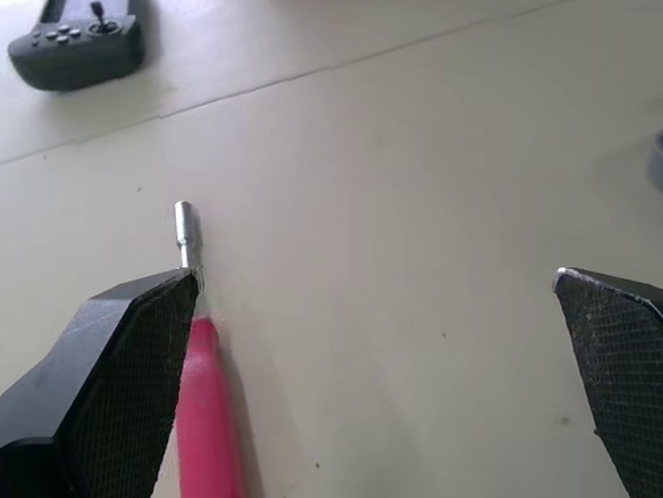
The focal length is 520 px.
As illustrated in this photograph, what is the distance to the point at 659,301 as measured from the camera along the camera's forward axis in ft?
0.246

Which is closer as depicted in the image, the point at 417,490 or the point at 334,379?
the point at 417,490

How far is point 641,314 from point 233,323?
18.2 centimetres

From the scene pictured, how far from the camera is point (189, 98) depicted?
0.375 meters

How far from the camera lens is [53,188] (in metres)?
0.319

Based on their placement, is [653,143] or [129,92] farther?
[129,92]

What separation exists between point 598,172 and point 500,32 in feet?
0.564

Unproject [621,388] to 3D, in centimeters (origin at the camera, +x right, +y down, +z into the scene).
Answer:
(4.6, 2.2, 8.1)

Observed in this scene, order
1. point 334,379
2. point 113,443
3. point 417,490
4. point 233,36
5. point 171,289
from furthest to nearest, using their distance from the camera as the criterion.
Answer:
point 233,36 → point 334,379 → point 417,490 → point 171,289 → point 113,443

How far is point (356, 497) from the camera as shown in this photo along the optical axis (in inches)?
6.98

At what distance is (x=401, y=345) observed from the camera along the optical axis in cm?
21.5

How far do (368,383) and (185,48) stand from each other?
0.345 m

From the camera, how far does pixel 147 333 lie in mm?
76

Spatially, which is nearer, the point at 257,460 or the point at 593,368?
the point at 593,368

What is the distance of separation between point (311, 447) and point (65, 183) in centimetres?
23.5

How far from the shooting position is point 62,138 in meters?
0.359

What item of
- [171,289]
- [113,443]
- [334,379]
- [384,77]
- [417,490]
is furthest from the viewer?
[384,77]

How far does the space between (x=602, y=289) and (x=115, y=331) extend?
0.251ft

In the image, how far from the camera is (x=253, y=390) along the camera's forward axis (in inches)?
8.26

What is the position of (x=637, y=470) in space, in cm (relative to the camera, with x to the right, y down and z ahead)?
(4.5, 3.3, 7.6)

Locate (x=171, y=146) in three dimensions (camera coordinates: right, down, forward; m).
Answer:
(-0.104, -0.067, 0.335)

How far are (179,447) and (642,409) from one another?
0.151m

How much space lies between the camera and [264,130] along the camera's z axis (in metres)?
0.334
